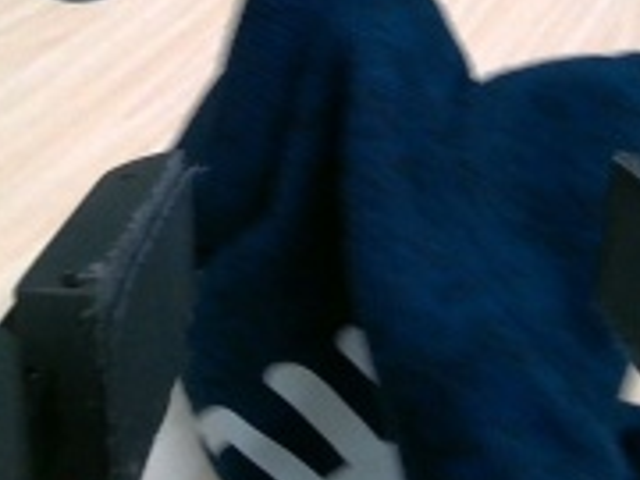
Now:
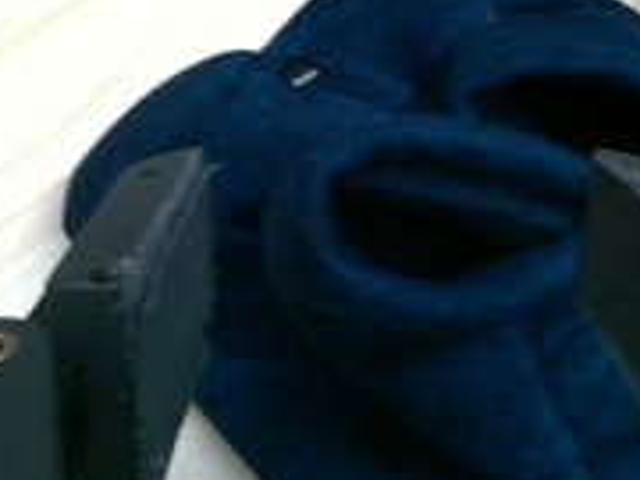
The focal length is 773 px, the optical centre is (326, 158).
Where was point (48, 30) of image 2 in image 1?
hidden
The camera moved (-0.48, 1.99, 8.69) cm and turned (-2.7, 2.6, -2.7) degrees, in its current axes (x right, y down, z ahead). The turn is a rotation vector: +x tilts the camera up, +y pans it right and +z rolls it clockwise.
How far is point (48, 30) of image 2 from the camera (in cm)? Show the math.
Same point in image 1: hidden, so can't triangulate
Estimated depth: about 24.6 cm
